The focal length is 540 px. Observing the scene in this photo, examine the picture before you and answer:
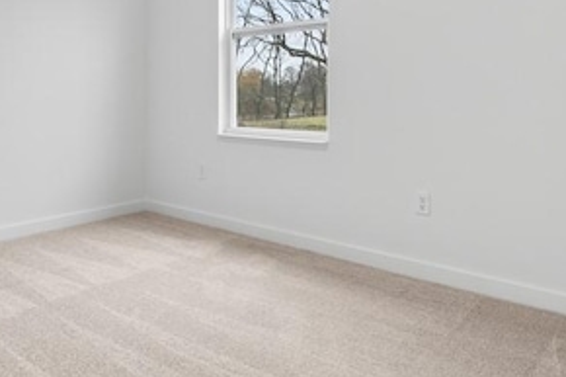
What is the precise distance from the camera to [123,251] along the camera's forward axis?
3.29m

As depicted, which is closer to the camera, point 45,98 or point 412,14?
point 412,14

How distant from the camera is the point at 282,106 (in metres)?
3.69

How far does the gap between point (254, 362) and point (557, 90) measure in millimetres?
1780

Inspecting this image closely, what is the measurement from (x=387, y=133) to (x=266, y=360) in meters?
1.50

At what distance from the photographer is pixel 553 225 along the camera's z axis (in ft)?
8.79

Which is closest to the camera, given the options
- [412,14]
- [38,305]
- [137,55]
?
[38,305]

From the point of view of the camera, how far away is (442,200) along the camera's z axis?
2967mm

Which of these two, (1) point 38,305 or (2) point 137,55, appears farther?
(2) point 137,55

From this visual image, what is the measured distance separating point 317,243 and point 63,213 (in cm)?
182

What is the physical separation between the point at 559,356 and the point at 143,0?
3.54 m

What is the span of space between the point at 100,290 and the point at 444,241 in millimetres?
1771

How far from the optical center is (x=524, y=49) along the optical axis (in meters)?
2.63

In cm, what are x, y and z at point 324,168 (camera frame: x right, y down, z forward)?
(23, -13, 336)

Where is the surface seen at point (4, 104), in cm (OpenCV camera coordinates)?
(-184, -54, 327)

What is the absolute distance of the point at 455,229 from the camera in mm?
2948

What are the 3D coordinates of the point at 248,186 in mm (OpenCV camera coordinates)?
(-255, -26, 3752)

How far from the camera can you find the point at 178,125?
4093mm

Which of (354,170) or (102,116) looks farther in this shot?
(102,116)

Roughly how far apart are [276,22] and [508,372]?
2434mm

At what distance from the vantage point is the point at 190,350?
7.03 feet

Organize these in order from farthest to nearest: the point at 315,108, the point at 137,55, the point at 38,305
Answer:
the point at 137,55 > the point at 315,108 > the point at 38,305

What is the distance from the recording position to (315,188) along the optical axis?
3.42 m
